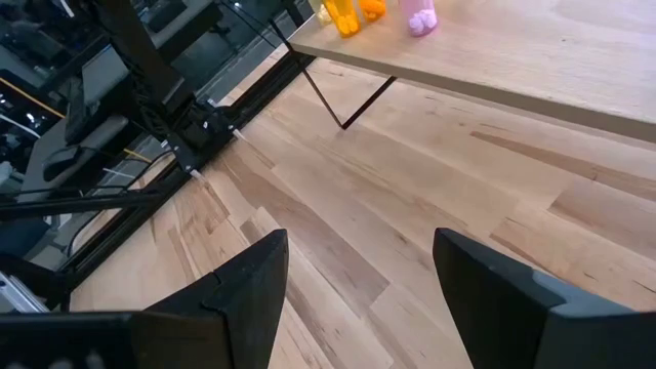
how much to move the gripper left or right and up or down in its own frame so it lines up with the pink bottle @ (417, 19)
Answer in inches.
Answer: right: 2.0 in and up: 3.3 in
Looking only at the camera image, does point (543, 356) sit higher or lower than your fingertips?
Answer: lower
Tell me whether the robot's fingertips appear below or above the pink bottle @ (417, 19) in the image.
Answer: below
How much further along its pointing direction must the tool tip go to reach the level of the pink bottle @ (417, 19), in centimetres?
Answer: 18.3 cm
